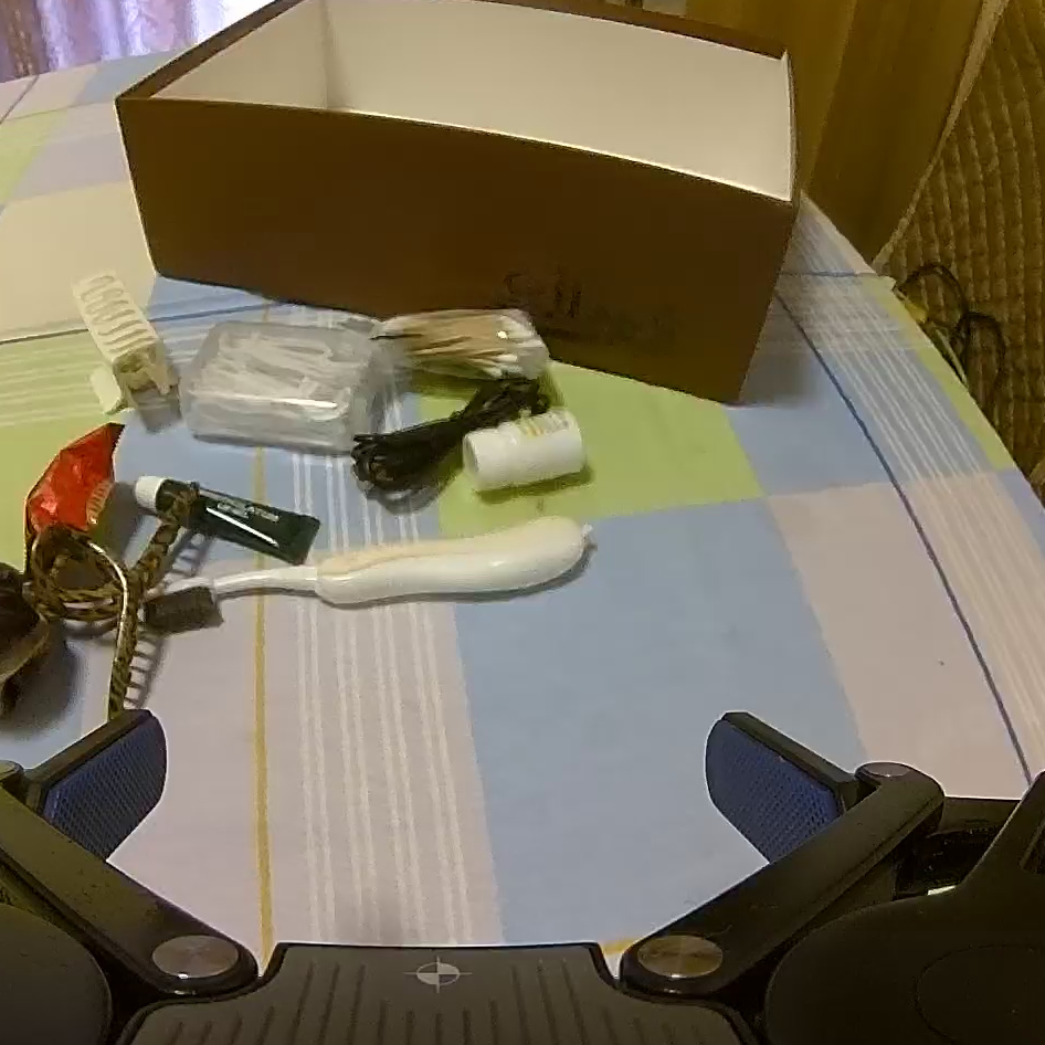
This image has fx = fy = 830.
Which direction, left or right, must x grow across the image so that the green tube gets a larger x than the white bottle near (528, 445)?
Left
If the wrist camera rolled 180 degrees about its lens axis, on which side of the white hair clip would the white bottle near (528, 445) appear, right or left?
Left
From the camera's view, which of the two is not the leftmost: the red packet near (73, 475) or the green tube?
The green tube
